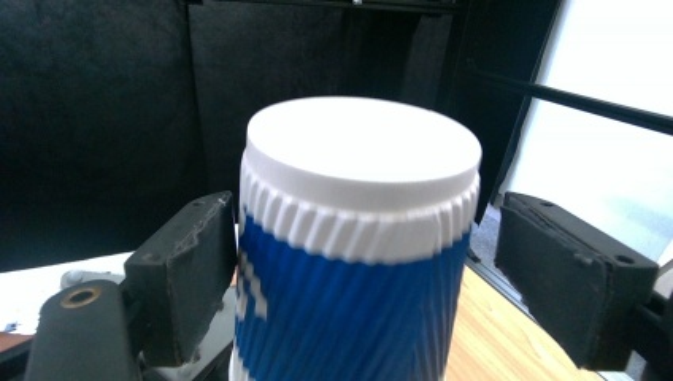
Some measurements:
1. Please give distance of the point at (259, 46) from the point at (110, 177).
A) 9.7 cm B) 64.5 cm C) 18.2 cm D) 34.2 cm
B) 64.5 cm
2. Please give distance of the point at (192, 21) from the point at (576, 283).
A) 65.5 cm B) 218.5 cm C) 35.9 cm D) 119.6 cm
D) 119.6 cm
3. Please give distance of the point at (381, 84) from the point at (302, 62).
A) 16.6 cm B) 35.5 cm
B) 35.5 cm
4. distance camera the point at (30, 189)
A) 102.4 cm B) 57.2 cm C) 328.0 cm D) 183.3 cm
A) 102.4 cm
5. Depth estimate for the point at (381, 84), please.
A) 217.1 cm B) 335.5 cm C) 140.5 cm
C) 140.5 cm
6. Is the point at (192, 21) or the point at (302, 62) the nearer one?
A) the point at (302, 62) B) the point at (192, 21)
B) the point at (192, 21)
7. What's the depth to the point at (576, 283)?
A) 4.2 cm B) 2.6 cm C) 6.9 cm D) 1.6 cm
C) 6.9 cm
